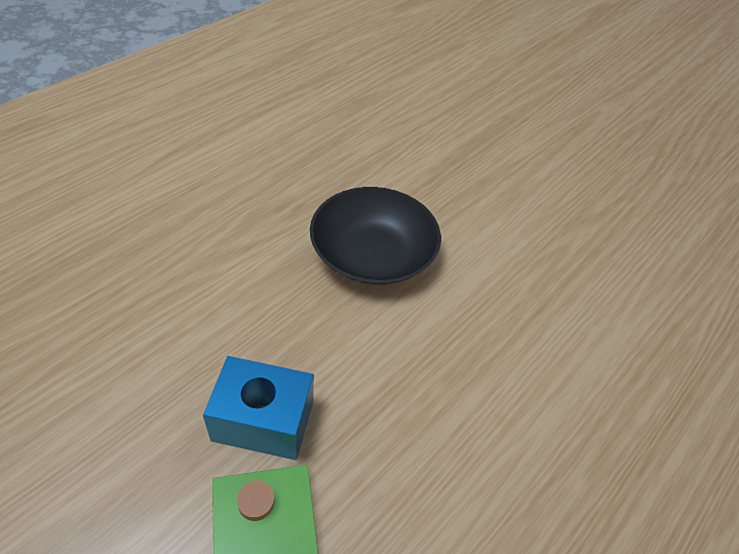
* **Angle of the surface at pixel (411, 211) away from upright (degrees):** 36
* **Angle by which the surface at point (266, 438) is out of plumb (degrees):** 0
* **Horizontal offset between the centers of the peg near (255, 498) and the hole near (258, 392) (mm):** 60
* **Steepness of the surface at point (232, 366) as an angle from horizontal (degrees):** 0
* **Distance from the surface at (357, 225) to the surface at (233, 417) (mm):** 227
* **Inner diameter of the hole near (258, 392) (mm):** 23
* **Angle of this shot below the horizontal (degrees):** 51
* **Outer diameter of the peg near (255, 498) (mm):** 23
